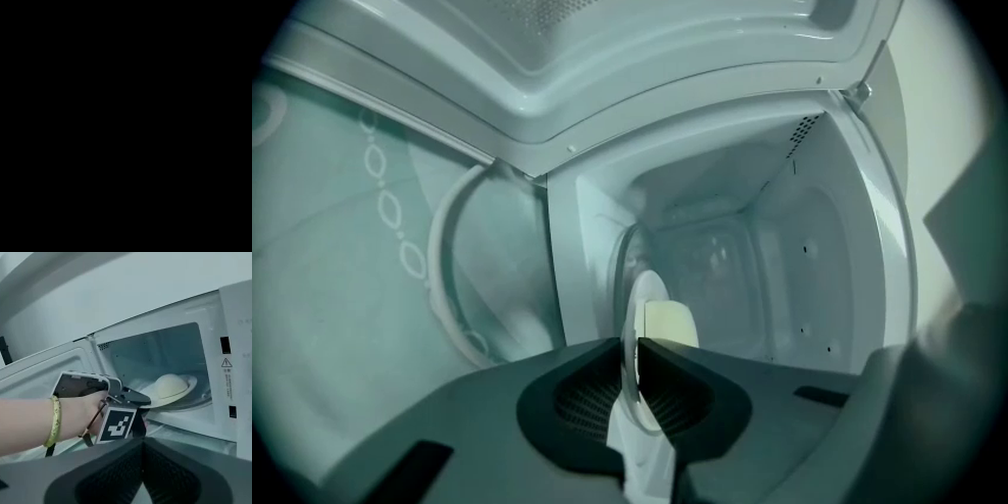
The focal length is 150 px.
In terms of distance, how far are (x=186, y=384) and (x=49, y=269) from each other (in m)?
0.90

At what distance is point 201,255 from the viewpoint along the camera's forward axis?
1.565 ft

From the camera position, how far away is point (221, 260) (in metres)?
0.46

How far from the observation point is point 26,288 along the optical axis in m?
0.77

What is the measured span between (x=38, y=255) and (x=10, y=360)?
0.53m

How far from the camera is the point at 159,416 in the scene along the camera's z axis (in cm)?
34.8

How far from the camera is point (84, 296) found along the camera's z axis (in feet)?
2.29

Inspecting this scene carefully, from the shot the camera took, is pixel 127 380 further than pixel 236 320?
Yes

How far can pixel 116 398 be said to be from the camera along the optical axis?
0.790ft

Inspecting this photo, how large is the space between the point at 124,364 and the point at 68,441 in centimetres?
26.8

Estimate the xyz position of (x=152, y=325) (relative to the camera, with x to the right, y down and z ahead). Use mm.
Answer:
(42, -84, 236)

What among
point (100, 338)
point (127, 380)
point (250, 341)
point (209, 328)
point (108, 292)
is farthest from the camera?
point (108, 292)

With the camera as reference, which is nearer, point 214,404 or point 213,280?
point 214,404

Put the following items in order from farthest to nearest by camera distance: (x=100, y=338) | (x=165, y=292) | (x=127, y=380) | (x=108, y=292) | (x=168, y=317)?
(x=108, y=292), (x=165, y=292), (x=127, y=380), (x=100, y=338), (x=168, y=317)

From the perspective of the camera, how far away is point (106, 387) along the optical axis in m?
0.26

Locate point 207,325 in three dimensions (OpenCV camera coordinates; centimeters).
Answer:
(10.2, -6.5, 16.9)

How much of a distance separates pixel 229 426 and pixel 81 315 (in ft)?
2.53

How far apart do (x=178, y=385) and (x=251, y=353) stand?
23.0 cm

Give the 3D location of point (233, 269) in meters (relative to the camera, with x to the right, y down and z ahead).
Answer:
(0.445, -0.446, 0.458)

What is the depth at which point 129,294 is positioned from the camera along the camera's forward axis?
24.94 inches

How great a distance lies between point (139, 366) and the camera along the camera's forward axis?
1.699 ft

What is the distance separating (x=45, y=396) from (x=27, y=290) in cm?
80.9

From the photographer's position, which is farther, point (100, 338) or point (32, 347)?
point (32, 347)
